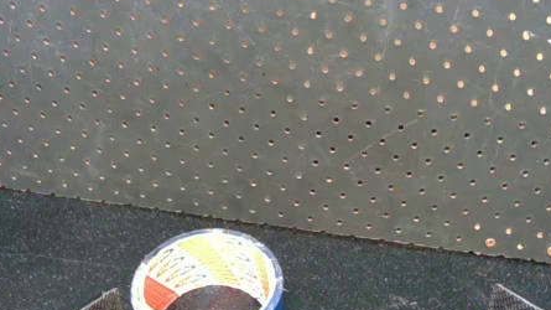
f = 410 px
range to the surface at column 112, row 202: 40 centimetres
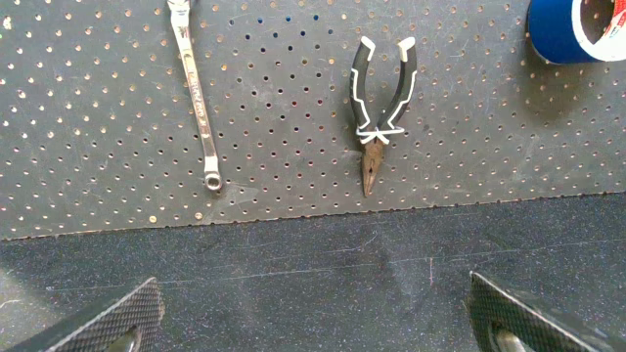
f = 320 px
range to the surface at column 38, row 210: 35 centimetres
